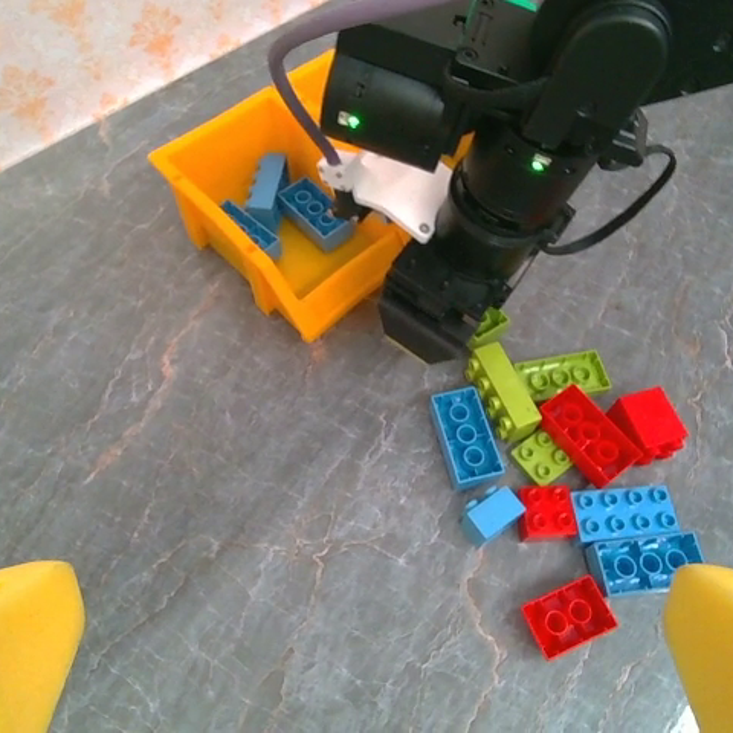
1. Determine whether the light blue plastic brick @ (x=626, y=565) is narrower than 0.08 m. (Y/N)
Y
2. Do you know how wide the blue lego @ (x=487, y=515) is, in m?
Approximately 0.023 m
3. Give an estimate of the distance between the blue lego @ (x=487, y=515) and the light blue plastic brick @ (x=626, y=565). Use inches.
Approximately 3.6 in
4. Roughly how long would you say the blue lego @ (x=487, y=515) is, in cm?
Approximately 3.8 cm
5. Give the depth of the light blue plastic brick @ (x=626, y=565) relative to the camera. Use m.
Approximately 0.365 m
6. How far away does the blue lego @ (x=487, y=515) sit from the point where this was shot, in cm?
Approximately 36.5 cm
